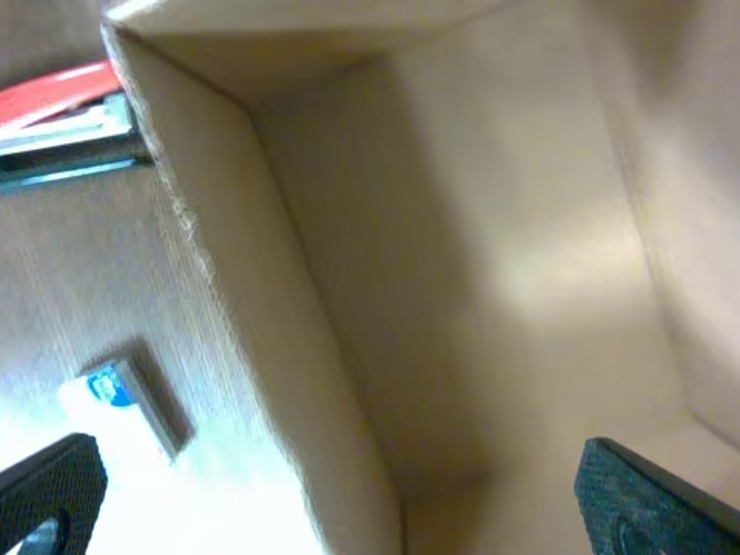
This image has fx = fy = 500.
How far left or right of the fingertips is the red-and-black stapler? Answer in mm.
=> left: 116 millimetres
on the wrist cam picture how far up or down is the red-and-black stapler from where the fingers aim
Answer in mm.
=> up: 42 millimetres
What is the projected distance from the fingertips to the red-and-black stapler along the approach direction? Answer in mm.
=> 124 millimetres
